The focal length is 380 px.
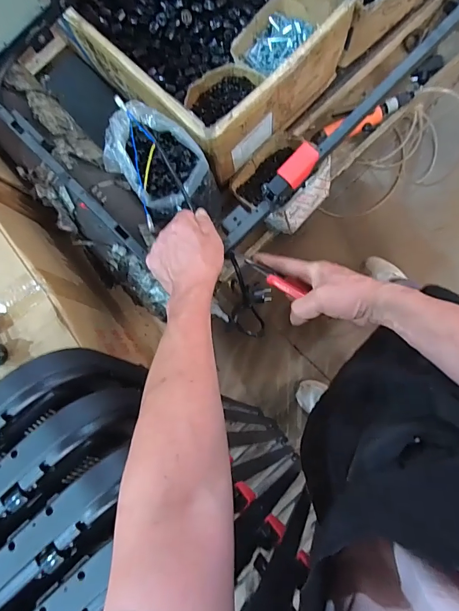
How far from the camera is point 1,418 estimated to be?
38.8 cm

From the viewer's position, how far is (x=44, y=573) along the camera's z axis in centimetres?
36.6

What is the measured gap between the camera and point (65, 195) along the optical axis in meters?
0.589

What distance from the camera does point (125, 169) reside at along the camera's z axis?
1.975ft

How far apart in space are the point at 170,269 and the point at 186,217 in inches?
2.86

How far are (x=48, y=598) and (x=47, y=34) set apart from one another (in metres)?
0.774

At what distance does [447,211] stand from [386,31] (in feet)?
2.712

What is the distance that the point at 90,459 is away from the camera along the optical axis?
0.412 meters

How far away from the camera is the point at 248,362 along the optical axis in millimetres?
1358

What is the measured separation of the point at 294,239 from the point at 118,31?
2.882 feet

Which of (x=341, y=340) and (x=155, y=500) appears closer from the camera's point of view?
(x=155, y=500)

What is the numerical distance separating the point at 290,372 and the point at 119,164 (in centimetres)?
97.5

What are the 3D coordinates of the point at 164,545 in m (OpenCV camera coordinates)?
(-0.048, 0.176, 0.276)

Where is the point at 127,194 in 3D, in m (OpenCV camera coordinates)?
(-0.165, -0.180, 0.612)

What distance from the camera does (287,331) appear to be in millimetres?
1361

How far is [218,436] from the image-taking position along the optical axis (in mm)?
365

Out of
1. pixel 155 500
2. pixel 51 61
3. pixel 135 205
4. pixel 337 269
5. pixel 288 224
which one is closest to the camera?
pixel 155 500

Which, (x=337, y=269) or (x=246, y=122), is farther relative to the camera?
(x=246, y=122)

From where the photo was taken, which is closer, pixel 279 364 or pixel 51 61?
pixel 51 61

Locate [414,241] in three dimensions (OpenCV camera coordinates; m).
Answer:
(0.695, -0.242, 1.415)

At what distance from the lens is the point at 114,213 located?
1.893 feet

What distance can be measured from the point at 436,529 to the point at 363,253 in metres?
1.296

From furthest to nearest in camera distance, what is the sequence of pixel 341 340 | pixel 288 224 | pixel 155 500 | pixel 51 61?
1. pixel 341 340
2. pixel 51 61
3. pixel 288 224
4. pixel 155 500
